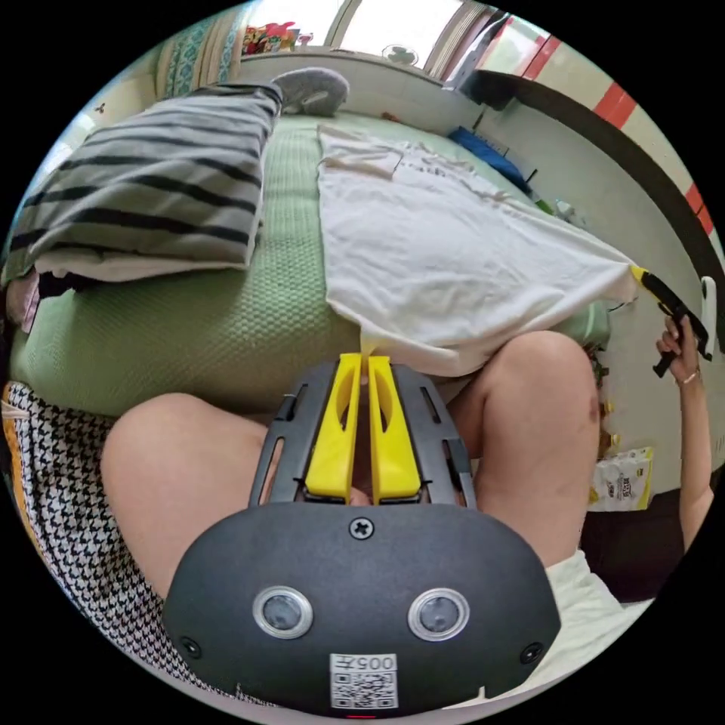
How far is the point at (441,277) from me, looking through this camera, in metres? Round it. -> 0.26 metres
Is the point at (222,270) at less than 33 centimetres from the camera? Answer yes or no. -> yes
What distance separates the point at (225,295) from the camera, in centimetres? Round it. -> 20 centimetres
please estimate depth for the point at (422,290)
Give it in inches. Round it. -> 10 inches
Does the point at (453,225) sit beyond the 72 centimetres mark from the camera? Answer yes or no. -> no
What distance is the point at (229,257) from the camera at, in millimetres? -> 170 millimetres
